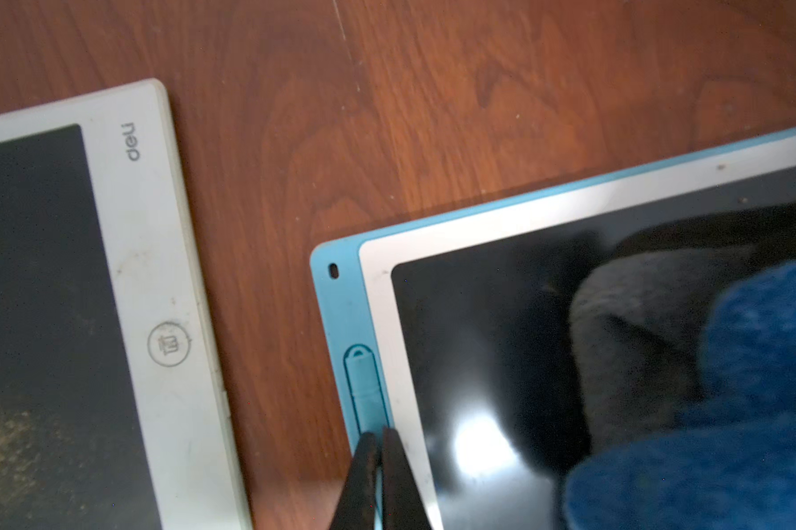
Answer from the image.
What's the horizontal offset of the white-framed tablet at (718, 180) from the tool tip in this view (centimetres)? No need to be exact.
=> right by 10 cm
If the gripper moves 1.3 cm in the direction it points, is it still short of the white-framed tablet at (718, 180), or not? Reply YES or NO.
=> YES
